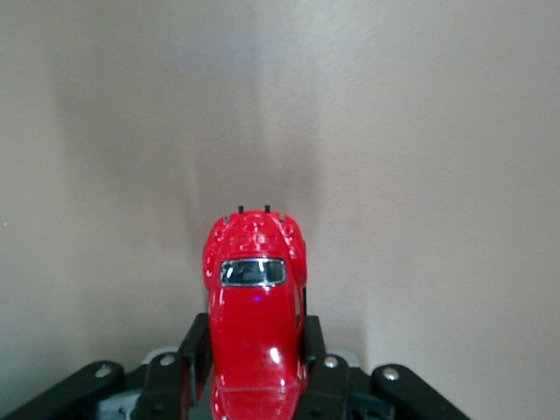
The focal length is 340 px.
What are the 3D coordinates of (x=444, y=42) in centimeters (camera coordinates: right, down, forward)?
(9.1, -9.4, 18.6)

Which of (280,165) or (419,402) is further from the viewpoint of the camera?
(280,165)

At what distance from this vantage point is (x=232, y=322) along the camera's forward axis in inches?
5.19

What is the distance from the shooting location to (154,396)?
0.094m

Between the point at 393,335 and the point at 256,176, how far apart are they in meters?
0.129

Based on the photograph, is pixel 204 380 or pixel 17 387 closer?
pixel 204 380

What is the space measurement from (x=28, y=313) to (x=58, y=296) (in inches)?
0.85

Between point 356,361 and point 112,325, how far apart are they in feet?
0.482

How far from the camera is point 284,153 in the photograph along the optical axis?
19.3 centimetres

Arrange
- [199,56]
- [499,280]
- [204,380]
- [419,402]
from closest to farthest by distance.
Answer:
[419,402], [204,380], [199,56], [499,280]

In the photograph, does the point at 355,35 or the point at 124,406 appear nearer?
the point at 124,406

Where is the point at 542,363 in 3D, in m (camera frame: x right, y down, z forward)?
(0.167, 0.097, 0.215)

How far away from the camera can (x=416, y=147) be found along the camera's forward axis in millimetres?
194

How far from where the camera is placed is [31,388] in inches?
8.26

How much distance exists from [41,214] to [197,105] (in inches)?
4.36

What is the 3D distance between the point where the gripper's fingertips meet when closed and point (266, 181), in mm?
83

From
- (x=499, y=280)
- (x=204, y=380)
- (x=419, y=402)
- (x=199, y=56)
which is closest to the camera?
(x=419, y=402)

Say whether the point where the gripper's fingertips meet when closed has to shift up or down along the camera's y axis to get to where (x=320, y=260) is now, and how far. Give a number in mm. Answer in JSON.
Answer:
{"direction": "up", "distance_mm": 31}

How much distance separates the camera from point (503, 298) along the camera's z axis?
20.8cm

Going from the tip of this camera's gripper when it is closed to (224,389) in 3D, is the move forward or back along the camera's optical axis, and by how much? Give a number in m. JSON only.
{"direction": "back", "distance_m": 0.033}

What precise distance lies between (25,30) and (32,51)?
11mm

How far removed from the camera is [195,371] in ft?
0.412

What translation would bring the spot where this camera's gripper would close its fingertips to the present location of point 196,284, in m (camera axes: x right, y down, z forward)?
(-0.040, -0.016, 0.039)

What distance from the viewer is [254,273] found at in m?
0.132

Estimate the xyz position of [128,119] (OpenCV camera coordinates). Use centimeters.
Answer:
(-8.6, -5.1, 18.8)

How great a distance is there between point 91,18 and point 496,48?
0.732ft

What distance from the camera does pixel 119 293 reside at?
0.202 m
